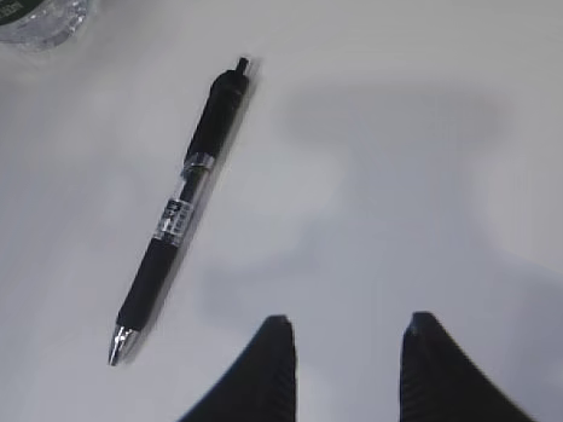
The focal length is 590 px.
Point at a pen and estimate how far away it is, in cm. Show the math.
Location: (228, 90)
Opposite edges: (116, 363), (242, 58)
Size in the image = √((242 - 116)² + (363 - 58)²) = 330 px
Real size ≈ 14.6 cm
Depth = focal length · real size / size in the image = 590 · 14.6 / 330 = 26.1 cm
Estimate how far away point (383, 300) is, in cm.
23.6
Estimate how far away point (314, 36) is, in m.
0.28
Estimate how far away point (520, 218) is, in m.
0.23
